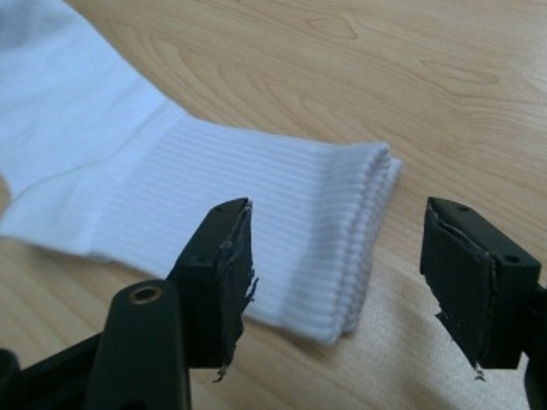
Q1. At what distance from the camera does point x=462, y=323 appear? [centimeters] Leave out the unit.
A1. 7.9

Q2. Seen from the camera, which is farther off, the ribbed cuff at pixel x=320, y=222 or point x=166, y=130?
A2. point x=166, y=130

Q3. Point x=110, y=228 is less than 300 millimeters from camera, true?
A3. Yes.

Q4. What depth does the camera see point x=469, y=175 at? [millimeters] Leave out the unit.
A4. 145

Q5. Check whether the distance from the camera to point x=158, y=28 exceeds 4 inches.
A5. Yes.

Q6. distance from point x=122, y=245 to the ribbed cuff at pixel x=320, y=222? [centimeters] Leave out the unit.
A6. 7.8

